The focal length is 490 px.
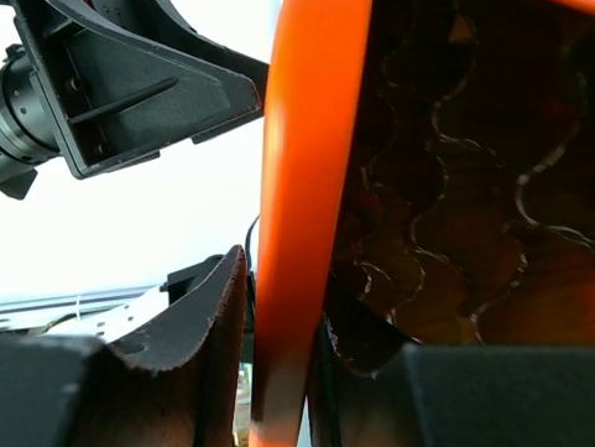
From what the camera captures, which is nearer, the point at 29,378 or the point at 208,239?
the point at 29,378

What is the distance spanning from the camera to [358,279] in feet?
0.886

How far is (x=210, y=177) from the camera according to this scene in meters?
0.727

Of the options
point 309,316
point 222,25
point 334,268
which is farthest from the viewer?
point 222,25

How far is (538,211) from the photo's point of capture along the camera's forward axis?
11.3cm

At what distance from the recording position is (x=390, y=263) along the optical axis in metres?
0.223

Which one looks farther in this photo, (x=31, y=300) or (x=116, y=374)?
(x=31, y=300)

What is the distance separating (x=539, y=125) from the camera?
0.445 feet

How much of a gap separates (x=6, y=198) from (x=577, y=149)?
0.738 metres

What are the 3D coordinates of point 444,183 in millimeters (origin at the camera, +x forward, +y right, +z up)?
(165, 50, 14)

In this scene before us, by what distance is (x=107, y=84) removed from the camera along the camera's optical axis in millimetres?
206

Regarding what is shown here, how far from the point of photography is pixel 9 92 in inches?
9.71

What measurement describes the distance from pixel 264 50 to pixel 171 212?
0.942 feet

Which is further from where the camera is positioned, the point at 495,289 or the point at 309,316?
the point at 495,289

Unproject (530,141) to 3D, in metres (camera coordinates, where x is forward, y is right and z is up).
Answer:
(0.132, 0.063, 0.022)

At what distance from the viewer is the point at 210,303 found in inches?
3.93

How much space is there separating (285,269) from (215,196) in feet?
2.229

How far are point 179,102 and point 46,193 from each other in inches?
22.57

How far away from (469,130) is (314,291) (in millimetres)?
84

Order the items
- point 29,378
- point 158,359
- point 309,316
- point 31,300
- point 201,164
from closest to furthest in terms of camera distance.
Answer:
point 29,378 < point 158,359 < point 309,316 < point 201,164 < point 31,300

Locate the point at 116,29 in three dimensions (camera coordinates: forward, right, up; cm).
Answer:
(19.8, -7.6, 8.2)

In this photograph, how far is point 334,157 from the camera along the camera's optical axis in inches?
2.74

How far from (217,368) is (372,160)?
142 mm
